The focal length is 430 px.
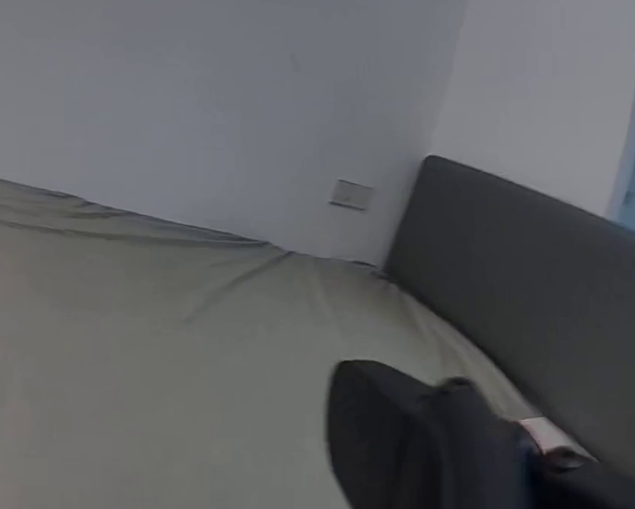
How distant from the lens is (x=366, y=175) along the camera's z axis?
1.67m

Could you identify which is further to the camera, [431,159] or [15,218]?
[431,159]

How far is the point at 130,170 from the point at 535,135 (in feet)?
4.44

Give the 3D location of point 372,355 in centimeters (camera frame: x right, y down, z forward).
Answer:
(14.7, 25.0, 107.9)

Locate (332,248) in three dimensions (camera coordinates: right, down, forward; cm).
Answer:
(5.9, -2.1, 172.9)

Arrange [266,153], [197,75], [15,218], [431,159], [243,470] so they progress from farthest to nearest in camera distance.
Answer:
1. [431,159]
2. [266,153]
3. [197,75]
4. [15,218]
5. [243,470]

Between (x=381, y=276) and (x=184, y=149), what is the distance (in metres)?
0.91

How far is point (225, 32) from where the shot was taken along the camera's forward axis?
123.2 cm

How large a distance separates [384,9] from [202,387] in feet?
4.65

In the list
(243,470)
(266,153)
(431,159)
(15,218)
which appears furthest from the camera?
(431,159)

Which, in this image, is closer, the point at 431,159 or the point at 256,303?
the point at 256,303

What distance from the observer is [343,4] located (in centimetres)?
136.8

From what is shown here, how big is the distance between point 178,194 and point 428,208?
94.2 cm

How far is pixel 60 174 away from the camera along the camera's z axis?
3.873 feet

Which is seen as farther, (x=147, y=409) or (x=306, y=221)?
(x=306, y=221)

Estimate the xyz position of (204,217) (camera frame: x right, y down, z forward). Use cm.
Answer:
(-38.9, -12.5, 145.4)

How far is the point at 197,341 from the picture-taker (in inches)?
32.70

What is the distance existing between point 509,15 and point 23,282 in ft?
5.83

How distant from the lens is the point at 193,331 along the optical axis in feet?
2.80

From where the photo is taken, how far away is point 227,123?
4.447 ft

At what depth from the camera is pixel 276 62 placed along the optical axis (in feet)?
4.41

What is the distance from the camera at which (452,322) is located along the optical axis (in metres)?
1.46

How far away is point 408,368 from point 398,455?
104.9 centimetres
